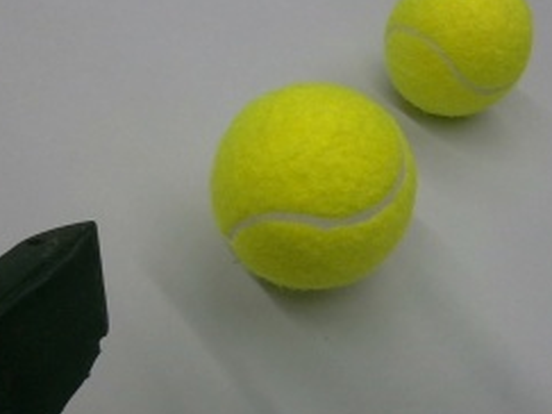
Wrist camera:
### need distance the spot at pixel <348, 385> to the spot at pixel <421, 265>
Report lengths in inches. Answer in JSON.
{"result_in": 2.2}

### need distance the spot at pixel <28, 101> to the spot at pixel <60, 78>
Report lengths in inches. Answer in JSON.
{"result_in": 0.7}

### need distance the spot at pixel <207, 251> to the spot at pixel <539, 126>
Report lengths in inches. Answer in JSON.
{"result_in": 7.1}

### How far off is the spot at pixel <82, 60> from whoever took this picture, in inches? Answer in JSON.
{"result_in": 9.5}

### Which lies at a shorter distance from the camera: the spot at pixel <348, 385> or the spot at pixel <421, 265>? Answer in JSON.
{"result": "spot at pixel <348, 385>"}

### Along the viewing direction, how far away is the spot at pixel <28, 101>, in inches? Answer in JSON.
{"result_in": 8.7}

